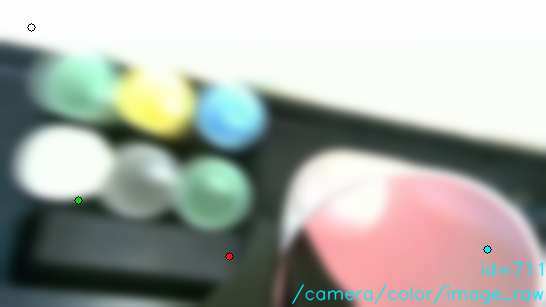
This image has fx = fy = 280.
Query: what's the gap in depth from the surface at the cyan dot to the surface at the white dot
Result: approx. 0.193 m
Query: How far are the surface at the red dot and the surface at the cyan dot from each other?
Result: approx. 0.316 m
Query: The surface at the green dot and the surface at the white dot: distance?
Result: approx. 0.205 m
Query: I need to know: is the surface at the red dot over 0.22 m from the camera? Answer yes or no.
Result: yes
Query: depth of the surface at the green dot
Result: approx. 0.352 m
